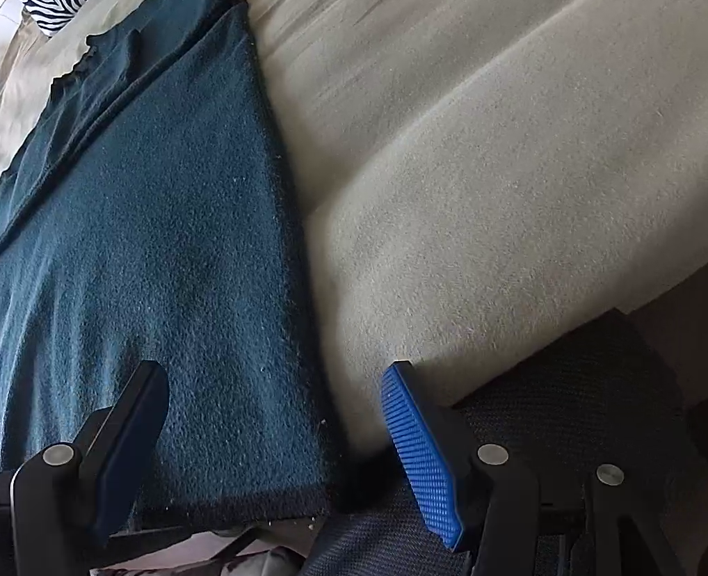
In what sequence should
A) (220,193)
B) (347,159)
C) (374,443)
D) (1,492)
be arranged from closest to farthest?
(1,492) < (374,443) < (347,159) < (220,193)

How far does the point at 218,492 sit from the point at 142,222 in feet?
0.57

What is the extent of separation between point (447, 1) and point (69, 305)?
1.041ft

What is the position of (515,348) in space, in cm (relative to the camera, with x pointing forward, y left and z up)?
(13.1, -5.2, -1.9)

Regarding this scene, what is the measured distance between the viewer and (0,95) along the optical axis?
0.80 meters

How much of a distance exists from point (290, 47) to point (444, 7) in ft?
0.32

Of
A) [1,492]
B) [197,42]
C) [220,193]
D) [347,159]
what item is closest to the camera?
[1,492]

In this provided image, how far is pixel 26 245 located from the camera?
0.35m

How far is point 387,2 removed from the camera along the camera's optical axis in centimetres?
20.5

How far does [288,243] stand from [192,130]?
0.13 m

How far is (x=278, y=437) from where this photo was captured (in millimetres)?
161

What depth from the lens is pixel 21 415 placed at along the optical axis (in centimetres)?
26.6

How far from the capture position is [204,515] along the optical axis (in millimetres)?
172

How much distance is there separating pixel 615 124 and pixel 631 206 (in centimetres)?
3.1

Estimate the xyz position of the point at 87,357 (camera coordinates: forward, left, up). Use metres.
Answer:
(0.239, 0.170, -0.048)

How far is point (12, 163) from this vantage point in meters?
0.46

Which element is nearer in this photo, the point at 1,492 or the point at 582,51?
the point at 1,492

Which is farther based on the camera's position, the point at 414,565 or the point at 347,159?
the point at 347,159

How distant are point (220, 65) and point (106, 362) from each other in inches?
8.24

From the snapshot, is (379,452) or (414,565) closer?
(414,565)

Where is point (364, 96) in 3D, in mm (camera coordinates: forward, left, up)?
(196, -7, 93)

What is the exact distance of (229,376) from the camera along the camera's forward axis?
0.18m

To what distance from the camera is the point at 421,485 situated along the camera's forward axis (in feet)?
0.29
